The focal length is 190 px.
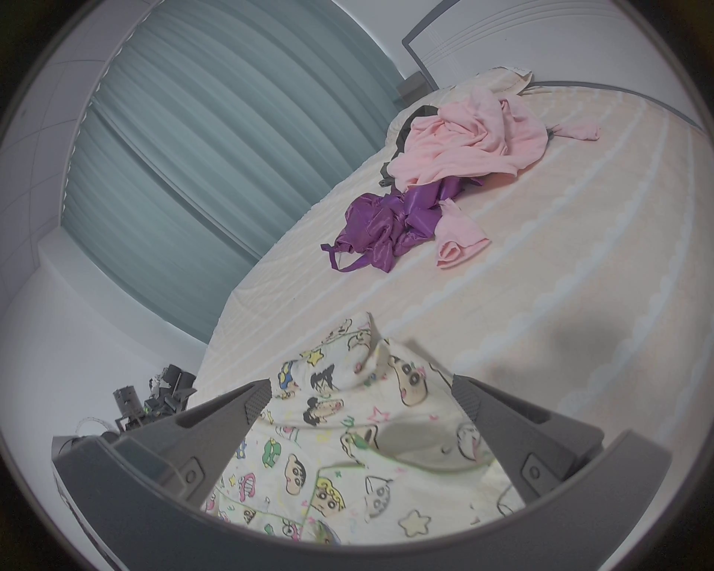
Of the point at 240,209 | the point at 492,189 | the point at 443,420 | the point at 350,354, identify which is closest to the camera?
the point at 443,420

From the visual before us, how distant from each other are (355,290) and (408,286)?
0.098 metres

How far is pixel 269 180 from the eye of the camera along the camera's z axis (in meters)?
1.185

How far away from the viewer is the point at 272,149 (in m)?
1.065

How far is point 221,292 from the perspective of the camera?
1.639m

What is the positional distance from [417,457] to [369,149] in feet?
4.961

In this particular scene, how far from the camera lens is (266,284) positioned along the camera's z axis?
722 mm

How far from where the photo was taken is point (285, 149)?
3.542 feet

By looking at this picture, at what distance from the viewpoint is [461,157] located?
22.9 cm

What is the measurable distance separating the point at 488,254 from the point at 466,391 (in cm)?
17.3

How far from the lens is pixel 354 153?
117.3 centimetres

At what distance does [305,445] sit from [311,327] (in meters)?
0.188

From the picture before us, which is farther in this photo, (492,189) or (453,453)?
(492,189)

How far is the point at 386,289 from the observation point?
0.875ft

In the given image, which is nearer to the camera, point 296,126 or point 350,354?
point 350,354

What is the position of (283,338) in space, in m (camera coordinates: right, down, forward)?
(-0.150, 0.108, 0.378)

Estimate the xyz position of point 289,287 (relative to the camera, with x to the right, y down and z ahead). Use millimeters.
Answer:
(-190, 4, 527)

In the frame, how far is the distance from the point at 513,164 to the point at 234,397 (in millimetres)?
377

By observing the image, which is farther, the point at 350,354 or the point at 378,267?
the point at 378,267

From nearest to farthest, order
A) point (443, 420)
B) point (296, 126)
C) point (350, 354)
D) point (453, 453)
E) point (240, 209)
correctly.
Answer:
point (453, 453) → point (443, 420) → point (350, 354) → point (296, 126) → point (240, 209)

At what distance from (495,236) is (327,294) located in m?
0.288

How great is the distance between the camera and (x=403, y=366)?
0.578 feet

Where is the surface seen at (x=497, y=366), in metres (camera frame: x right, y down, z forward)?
(0.115, 0.066, 0.128)
